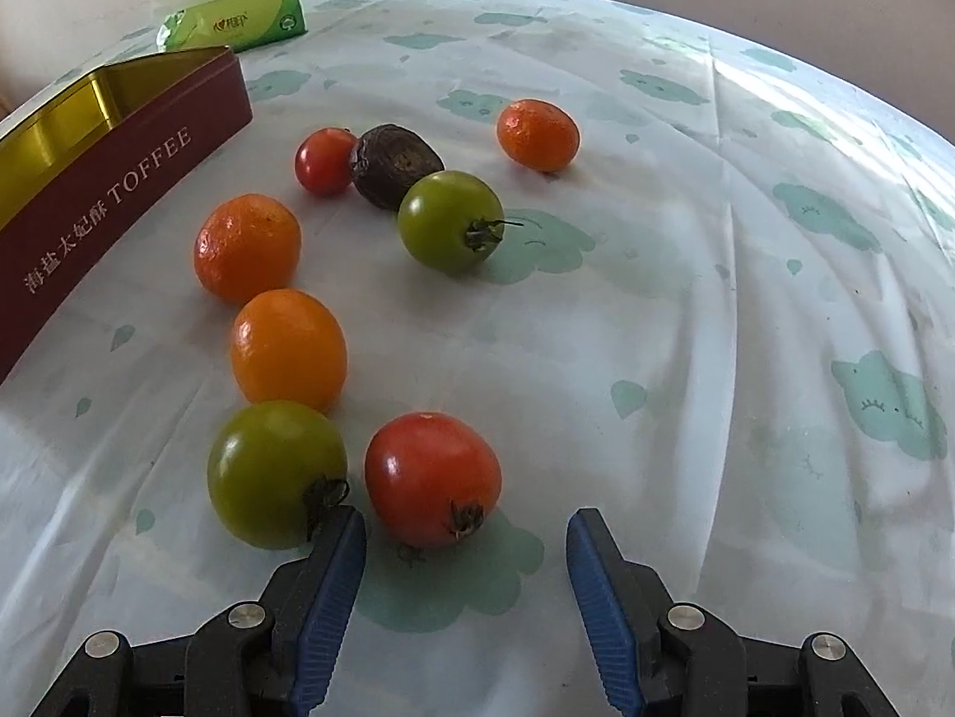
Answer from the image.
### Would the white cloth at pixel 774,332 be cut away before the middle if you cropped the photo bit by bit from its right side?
Yes.

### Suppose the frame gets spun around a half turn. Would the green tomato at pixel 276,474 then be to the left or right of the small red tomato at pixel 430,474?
Right.

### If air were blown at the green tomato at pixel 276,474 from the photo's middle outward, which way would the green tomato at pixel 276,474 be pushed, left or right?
Left.

